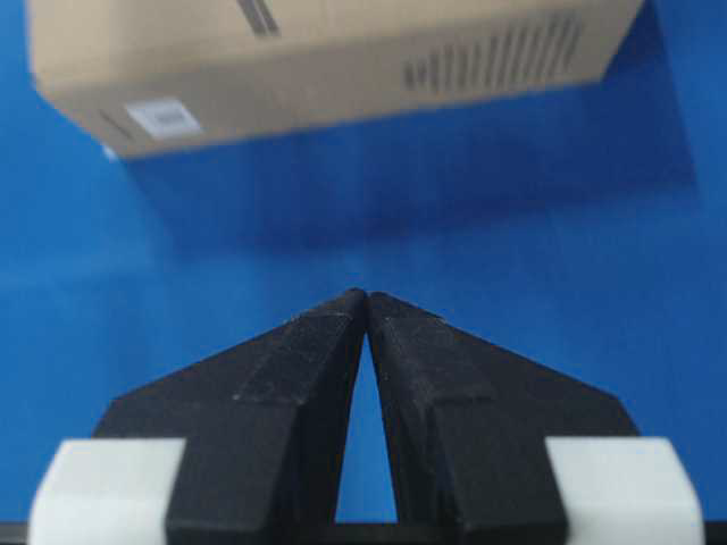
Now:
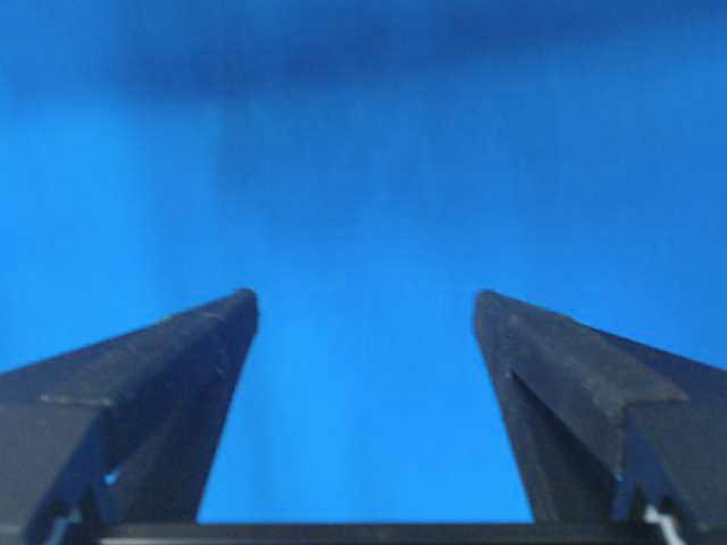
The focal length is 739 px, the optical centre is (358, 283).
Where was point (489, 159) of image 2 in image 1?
[514, 286]
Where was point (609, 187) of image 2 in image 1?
[608, 304]
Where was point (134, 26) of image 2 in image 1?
[260, 206]
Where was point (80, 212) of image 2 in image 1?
[214, 334]
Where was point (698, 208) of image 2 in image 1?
[681, 317]
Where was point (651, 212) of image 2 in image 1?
[644, 322]
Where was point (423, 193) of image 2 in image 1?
[466, 313]
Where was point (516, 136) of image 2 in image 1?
[533, 269]
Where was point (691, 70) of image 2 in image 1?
[658, 218]
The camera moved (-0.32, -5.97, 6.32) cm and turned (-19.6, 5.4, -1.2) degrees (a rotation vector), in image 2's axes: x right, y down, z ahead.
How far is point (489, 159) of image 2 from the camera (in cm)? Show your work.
In image 1: (514, 286)
Lens distortion: small
With the camera's turn undone = (514, 286) rotated by (19.6, -5.4, 1.2) degrees = (451, 28)
Disparity in y = 28 - 159 = -131 px
Pixels from centre = 28 - 283 = -255 px
Depth = (focal length * move down - pixels from centre * move ahead) / disparity = (739 * (-5.97) - (-255) * 6.32) / (-131) = (-4411.83 - (-1611.6)) / (-131) = -2800.23 / (-131) = 21.4 cm
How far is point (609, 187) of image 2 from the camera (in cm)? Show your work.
In image 1: (608, 304)
Lens distortion: small
With the camera's turn undone = (608, 304) rotated by (19.6, -5.4, 1.2) degrees = (544, 51)
Disparity in y = 51 - 187 = -136 px
Pixels from centre = 51 - 283 = -232 px
Depth = (focal length * move down - pixels from centre * move ahead) / disparity = (739 * (-5.97) - (-232) * 6.32) / (-136) = (-4411.83 - (-1466.24)) / (-136) = -2945.59 / (-136) = 21.7 cm
